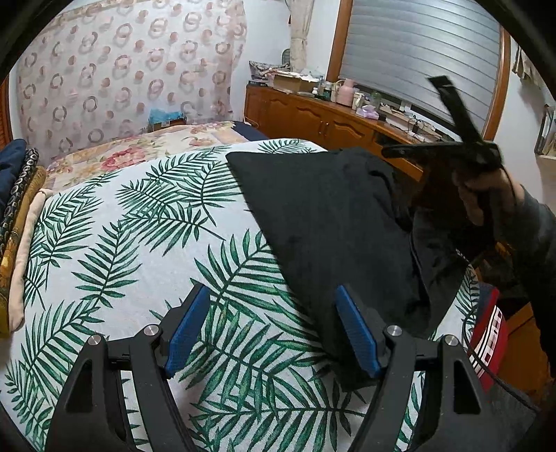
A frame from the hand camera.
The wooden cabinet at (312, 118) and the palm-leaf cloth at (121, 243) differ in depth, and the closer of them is the palm-leaf cloth.
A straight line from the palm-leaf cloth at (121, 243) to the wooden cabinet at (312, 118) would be 62.5 inches long.
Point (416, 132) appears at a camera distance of 45.0 inches.
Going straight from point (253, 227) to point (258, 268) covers 2.1 inches.
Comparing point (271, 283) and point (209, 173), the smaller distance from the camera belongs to point (271, 283).
